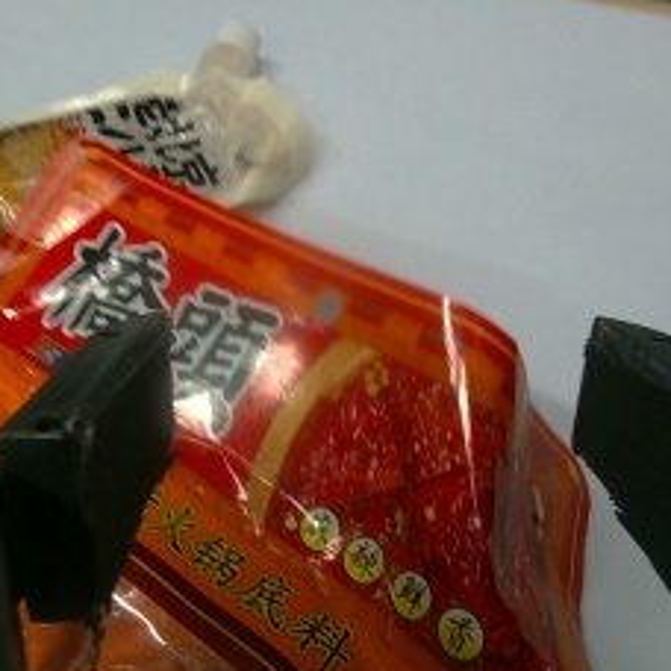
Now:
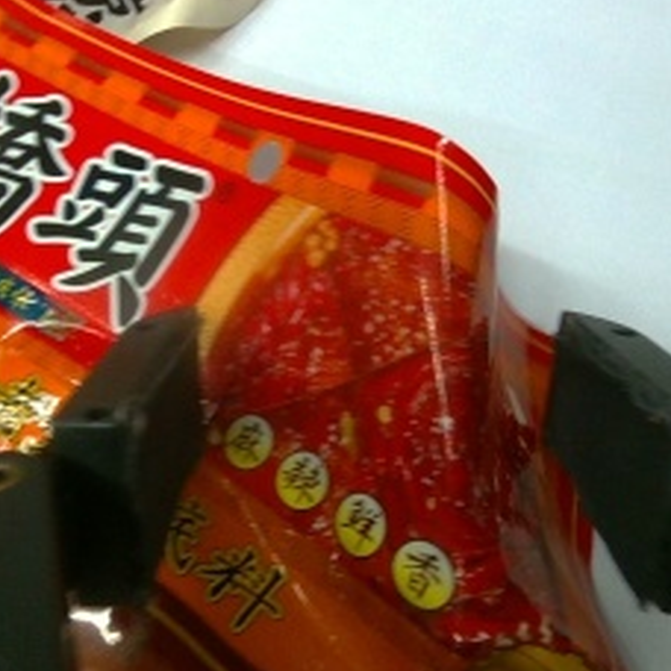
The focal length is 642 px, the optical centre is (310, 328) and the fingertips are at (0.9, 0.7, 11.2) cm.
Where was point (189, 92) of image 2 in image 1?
[262, 245]
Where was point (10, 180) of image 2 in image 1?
[120, 313]
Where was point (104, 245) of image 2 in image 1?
[198, 368]
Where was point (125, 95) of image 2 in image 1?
[210, 245]
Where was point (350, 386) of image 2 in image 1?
[402, 490]
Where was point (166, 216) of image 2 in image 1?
[246, 345]
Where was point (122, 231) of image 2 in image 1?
[212, 356]
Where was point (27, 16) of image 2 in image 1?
[133, 180]
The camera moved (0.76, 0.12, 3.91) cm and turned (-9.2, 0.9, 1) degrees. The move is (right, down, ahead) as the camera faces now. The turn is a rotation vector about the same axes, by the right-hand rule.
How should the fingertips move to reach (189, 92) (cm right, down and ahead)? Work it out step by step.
Same point in image 1: (262, 245)
Lens distortion: small
With the camera's turn undone = (262, 245) rotated by (9.2, -0.9, -1) degrees = (248, 138)
Shift in x = 248 - 189 = 59 px
Pixels from centre = 248 - 310 = -62 px
Depth = (focal length * move right - pixels from centre * move ahead) / shift = (642 * 0.76 - (-62) * 3.91) / 59 = (487.92 - (-242.42)) / 59 = 730.34 / 59 = 12.4 cm
Right of the camera = (x - centre x) * depth / focal length = (189 - 310) * 12.4 / 642 = -2.3 cm
Down from the camera = (y - centre y) * depth / focal length = (92 - 328) * 12.4 / 642 = -4.6 cm
From the fingertips = (right, down, depth) - fingertips = (-2.3, -4.6, 12.4) - (0.9, 0.7, 11.2) = (-3.2, -5.3, 1.2) cm
Would the fingertips close on that exact spot? no
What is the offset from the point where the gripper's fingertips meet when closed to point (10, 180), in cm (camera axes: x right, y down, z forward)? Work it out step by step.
Same point in image 1: (120, 313)
Lens distortion: small
With the camera's turn undone = (120, 313) rotated by (9.2, -0.9, -1) degrees = (105, 212)
Shift in x = 105 - 10 = 95 px
Pixels from centre = 105 - 310 = -205 px
Depth = (focal length * move right - pixels from centre * move ahead) / shift = (642 * 0.76 - (-205) * 3.91) / 95 = (487.92 - (-801.55)) / 95 = 1289.47 / 95 = 13.6 cm
Right of the camera = (x - centre x) * depth / focal length = (10 - 310) * 13.6 / 642 = -6.4 cm
Down from the camera = (y - centre y) * depth / focal length = (180 - 328) * 13.6 / 642 = -3.1 cm
From the fingertips = (right, down, depth) - fingertips = (-6.4, -3.1, 13.6) - (0.9, 0.7, 11.2) = (-7.3, -3.8, 2.4) cm
Would the fingertips close on that exact spot? no
